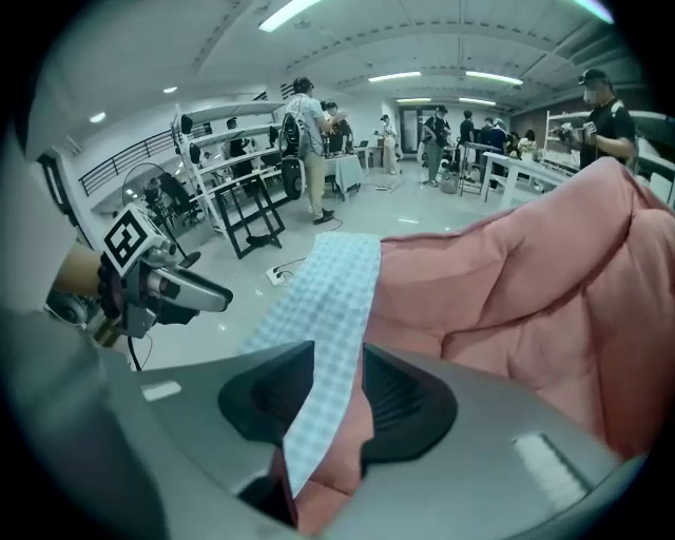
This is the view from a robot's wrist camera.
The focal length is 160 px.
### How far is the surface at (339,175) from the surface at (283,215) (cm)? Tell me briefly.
They're about 105 centimeters apart.

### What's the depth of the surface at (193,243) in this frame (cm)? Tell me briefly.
216 centimeters or so.

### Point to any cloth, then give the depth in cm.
(328,286), 29 centimeters

